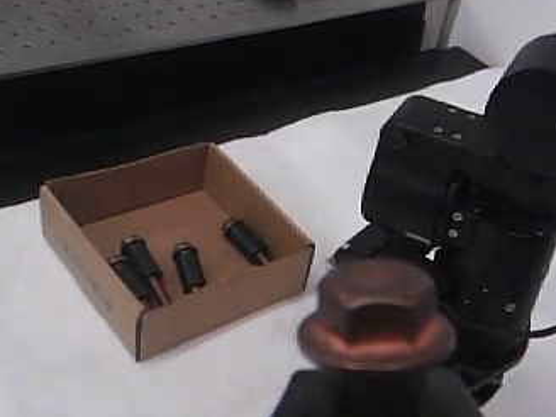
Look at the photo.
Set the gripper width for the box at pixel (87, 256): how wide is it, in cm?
around 15.9 cm
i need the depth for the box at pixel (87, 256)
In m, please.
around 0.601 m
